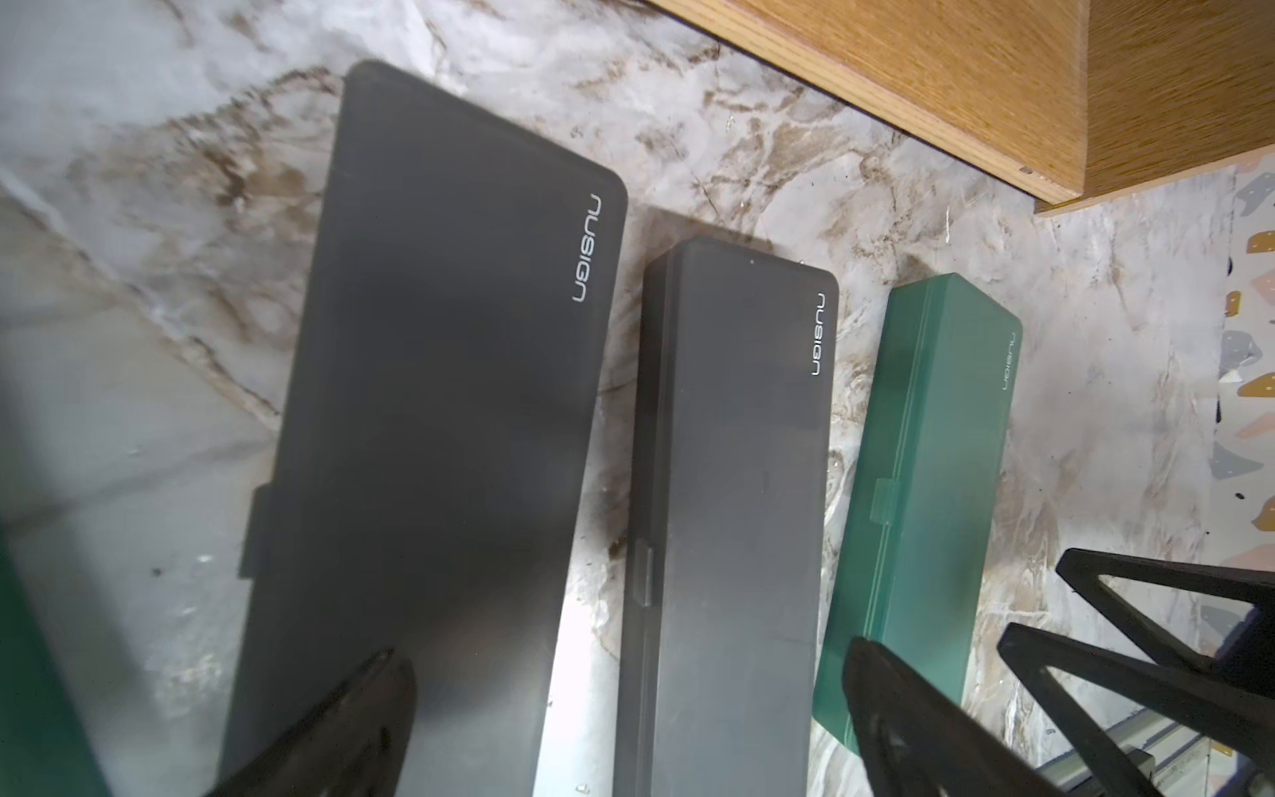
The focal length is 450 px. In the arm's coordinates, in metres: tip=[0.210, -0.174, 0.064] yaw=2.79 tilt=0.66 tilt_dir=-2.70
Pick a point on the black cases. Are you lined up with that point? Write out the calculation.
Black cases: at (739, 497)
Where the gripper would land, going straight down: (579, 612)
Gap right in the image ≈ 0.055 m
Gap up in the image ≈ 0.024 m
Image right, in the arm's axes = (cos(yaw), sin(yaw)) = (cos(2.79), sin(2.79)) = (-0.939, 0.344)
Image up, in the arm's axes = (-sin(yaw), cos(yaw)) = (-0.344, -0.939)
Move = gap right · image right + gap up · image up = 0.055 · (-0.939, 0.344) + 0.024 · (-0.344, -0.939) = (-0.060, -0.004) m
Goal = tip + move = (0.210, -0.174) + (-0.060, -0.004) = (0.150, -0.178) m
Distance to move = √((-0.060)² + (-0.004)²) = 0.060 m
Lined up (within 0.02 m)? 0.060 ≥ 0.02, so no
